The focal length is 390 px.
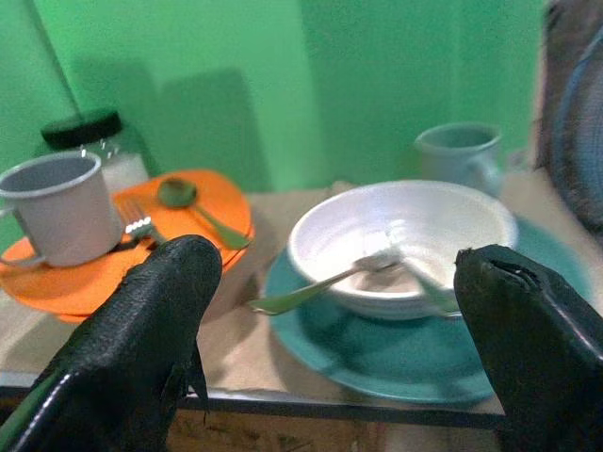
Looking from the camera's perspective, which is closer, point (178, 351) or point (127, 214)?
point (178, 351)

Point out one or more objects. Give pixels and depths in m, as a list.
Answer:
- fork (325, 283): 0.233 m
- teal plate (396, 353): 0.261 m
- pale green cup (462, 155): 0.372 m
- orange plate (219, 196): 0.408 m
- green wall (284, 76): 0.470 m
- black-lidded jar (89, 141): 0.465 m

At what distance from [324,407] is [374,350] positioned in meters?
0.05

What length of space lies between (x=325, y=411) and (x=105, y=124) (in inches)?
16.77

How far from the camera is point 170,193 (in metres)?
0.41

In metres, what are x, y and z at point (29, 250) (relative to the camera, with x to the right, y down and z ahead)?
(-0.245, 0.021, 0.336)

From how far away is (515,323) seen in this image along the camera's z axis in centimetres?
7.4

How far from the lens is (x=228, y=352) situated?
297 mm

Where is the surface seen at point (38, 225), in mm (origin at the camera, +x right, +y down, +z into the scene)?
(-218, -2, 309)

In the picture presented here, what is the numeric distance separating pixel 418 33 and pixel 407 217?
0.22 meters

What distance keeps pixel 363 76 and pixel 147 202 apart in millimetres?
289

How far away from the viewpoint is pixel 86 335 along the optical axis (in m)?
0.06

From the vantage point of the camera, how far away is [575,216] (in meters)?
0.39

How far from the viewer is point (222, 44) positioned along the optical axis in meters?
0.47

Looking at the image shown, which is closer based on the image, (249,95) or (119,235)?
(119,235)

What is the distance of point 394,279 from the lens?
311mm

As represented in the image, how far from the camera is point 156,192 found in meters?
0.44

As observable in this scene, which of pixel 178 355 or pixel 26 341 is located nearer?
pixel 178 355
